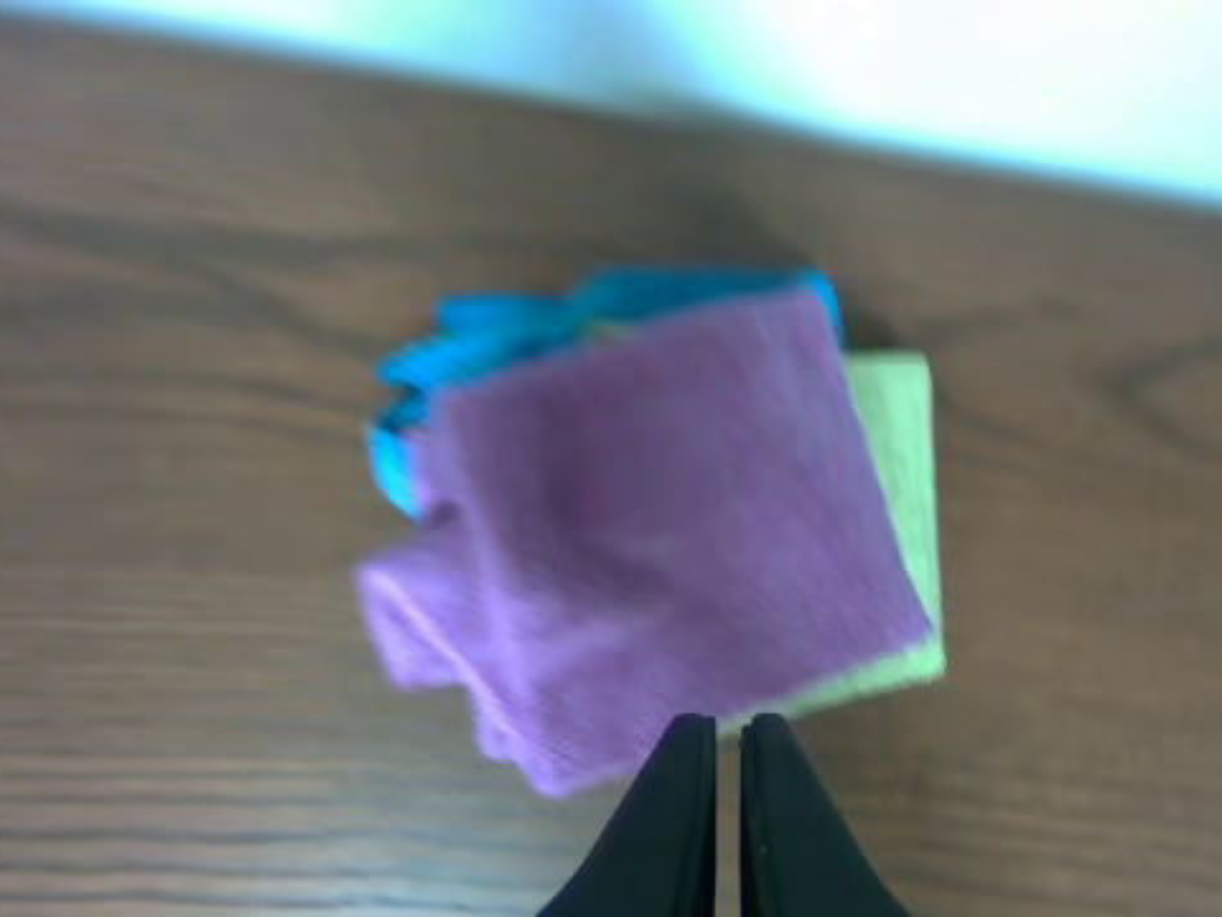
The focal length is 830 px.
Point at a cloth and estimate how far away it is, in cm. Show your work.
Position in the image: (645, 571)
Edges: (372, 634), (873, 469)
Apparent span = √((873 - 372)² + (634 - 469)²) = 527 px
Physical span ≈ 16.3 cm
Distance from the camera = focal length × physical span / apparent span = 830 × 16.3 / 527 = 25.7 cm
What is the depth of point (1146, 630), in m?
0.37
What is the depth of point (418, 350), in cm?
31.0
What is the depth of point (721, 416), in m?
0.25
